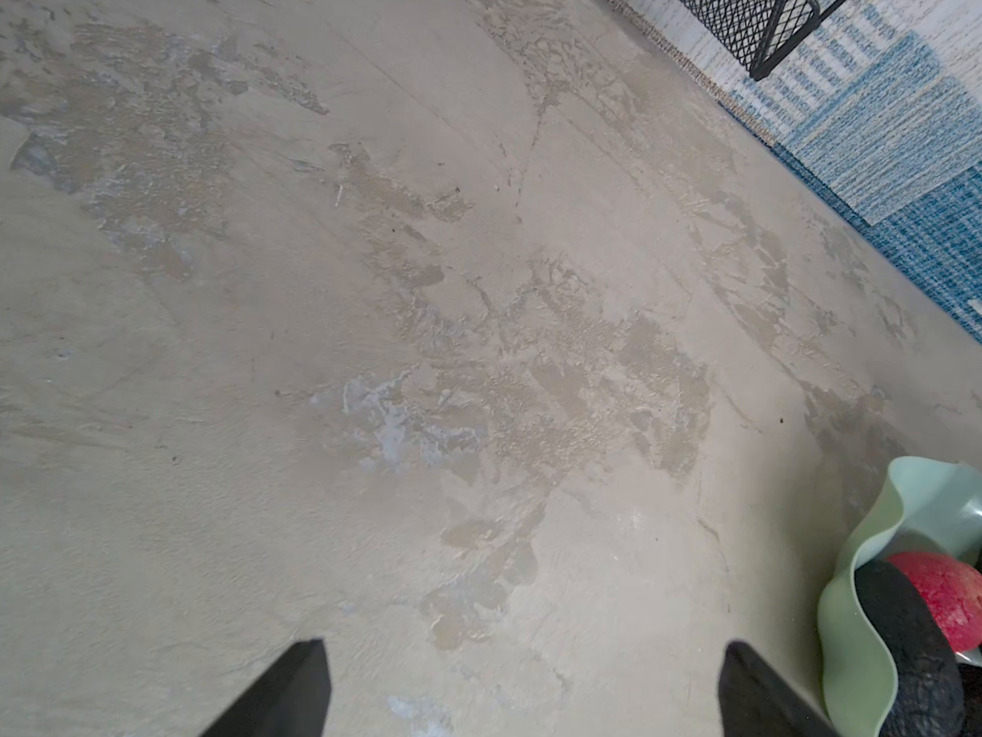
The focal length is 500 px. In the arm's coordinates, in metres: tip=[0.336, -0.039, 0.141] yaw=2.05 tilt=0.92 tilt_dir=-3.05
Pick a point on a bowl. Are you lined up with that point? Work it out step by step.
Bowl: pixel (837, 634)
Spot straight below the gripper: (378, 634)
Offset right in the picture ≈ 0.234 m
Offset up in the picture ≈ -0.008 m
Picture right, in the arm's axes = (cos(yaw), sin(yaw)) = (cos(2.05), sin(2.05)) = (-0.461, 0.887)
Picture up, in the arm's axes = (-sin(yaw), cos(yaw)) = (-0.887, -0.461)
Move = offset right × picture right + offset up × picture up = 0.234 × (-0.461, 0.887) + (-0.008) × (-0.887, -0.461) = (-0.101, 0.211) m
New position = tip + move = (0.336, -0.039) + (-0.101, 0.211) = (0.235, 0.172) m
Length of the move = √((-0.101)² + 0.211²) = 0.234 m
Lined up (within 0.02 m)? 0.234 ≥ 0.02, so no
